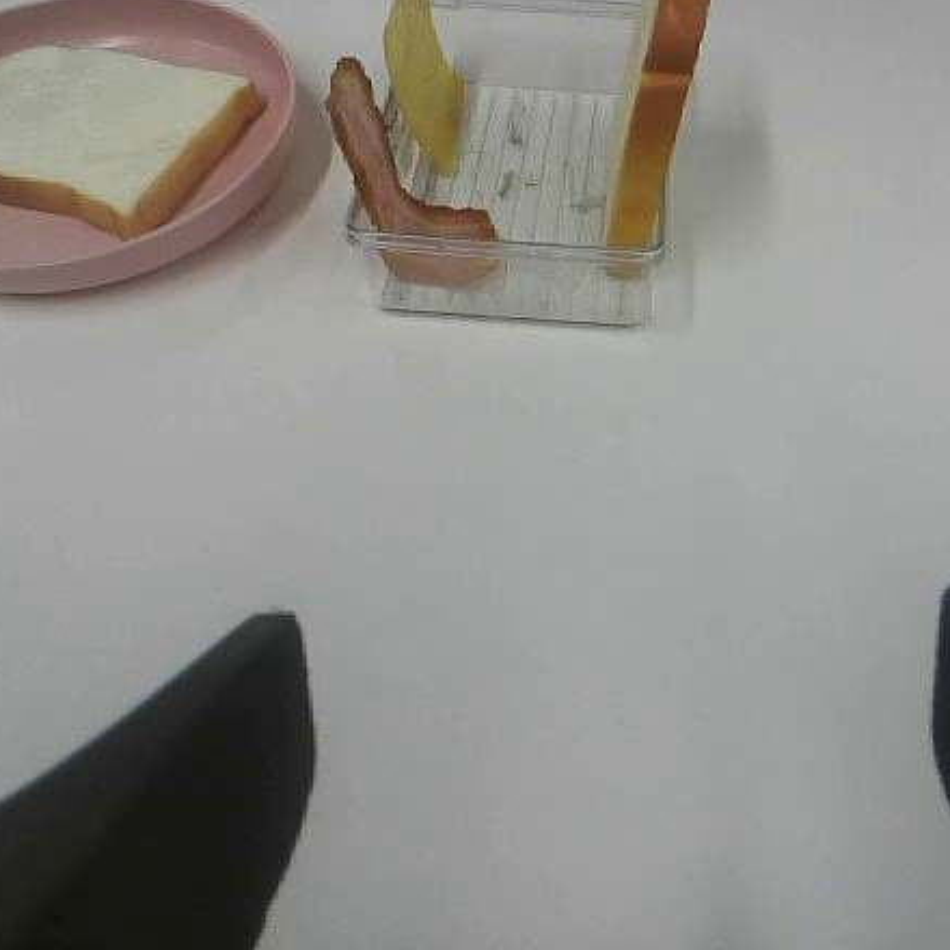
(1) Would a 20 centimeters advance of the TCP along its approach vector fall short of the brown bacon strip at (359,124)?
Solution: Yep.
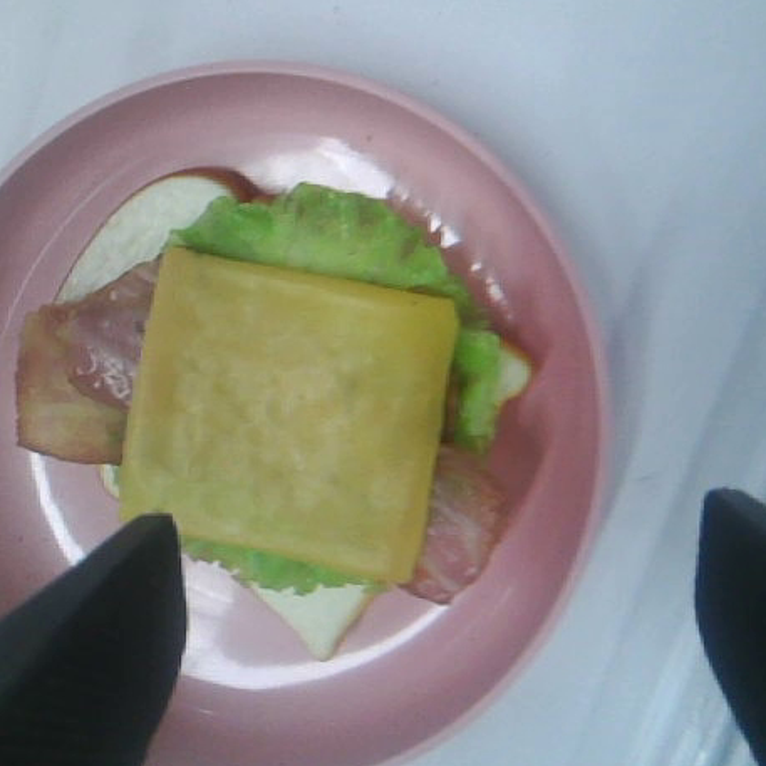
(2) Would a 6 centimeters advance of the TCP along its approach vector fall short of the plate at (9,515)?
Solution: Yep.
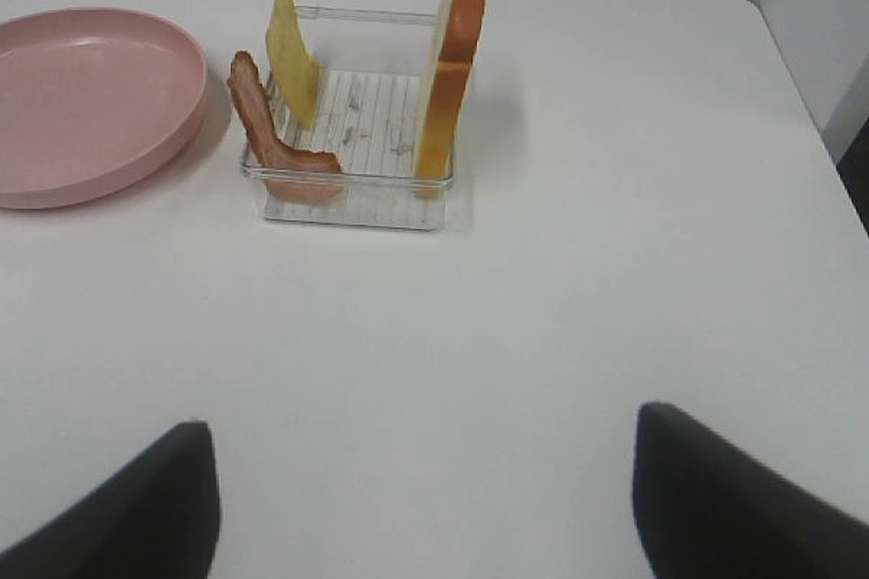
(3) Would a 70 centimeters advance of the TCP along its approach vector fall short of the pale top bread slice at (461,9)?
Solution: Nope.
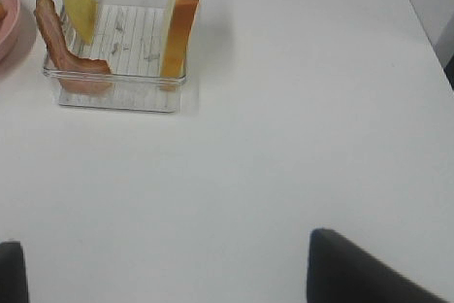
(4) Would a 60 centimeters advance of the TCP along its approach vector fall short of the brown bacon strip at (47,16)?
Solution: Nope.
